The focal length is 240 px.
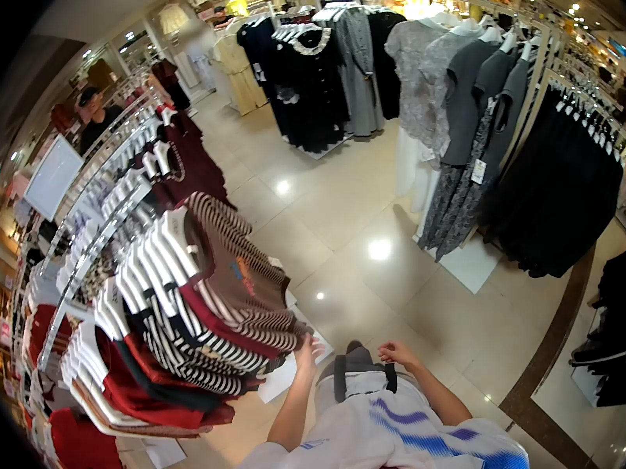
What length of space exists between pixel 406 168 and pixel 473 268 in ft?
2.765

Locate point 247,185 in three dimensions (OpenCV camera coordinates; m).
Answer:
(-0.686, -0.508, 2.424)

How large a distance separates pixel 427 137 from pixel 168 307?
1229 mm

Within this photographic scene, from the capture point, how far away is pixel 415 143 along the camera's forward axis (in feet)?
3.957

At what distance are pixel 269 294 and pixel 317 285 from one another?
91.3 cm

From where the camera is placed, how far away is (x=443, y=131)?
2.575 feet

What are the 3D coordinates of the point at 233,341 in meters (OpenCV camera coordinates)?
(-0.158, 0.206, 0.419)

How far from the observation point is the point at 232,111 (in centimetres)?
326.5

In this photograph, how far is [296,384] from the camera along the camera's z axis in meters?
0.482

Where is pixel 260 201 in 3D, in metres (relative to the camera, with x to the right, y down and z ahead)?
(-0.508, -0.314, 2.288)

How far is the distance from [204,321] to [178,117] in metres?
1.136

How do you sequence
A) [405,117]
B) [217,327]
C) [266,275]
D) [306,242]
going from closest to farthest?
[217,327] < [266,275] < [405,117] < [306,242]

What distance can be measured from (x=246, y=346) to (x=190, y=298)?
151 mm

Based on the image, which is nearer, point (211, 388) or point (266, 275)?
point (211, 388)

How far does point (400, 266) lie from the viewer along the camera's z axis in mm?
1520

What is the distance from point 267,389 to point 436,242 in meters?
1.452

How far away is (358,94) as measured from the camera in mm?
1839

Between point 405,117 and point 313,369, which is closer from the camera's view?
point 313,369

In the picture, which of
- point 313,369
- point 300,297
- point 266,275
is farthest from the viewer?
point 300,297

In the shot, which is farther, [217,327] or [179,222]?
[179,222]

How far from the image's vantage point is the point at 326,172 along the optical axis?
86.91 inches

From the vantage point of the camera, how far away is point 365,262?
1.642 meters

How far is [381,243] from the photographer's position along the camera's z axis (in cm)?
171.1
